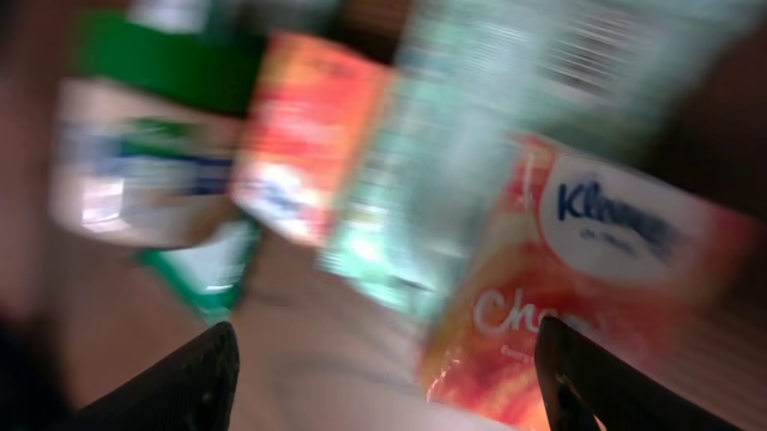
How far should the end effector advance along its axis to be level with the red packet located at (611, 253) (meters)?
0.017 meters.
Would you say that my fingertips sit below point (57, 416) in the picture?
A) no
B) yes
A
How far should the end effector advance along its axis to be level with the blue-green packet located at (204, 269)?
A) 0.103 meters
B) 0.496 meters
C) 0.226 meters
A
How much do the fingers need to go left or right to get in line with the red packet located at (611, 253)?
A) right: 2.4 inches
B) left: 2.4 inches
A
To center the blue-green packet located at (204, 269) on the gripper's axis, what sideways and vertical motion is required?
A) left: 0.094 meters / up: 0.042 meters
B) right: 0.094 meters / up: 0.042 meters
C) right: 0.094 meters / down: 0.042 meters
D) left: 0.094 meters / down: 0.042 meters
D
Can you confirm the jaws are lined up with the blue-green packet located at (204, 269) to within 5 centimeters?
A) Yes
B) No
B
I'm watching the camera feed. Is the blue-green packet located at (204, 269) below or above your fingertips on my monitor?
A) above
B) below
A
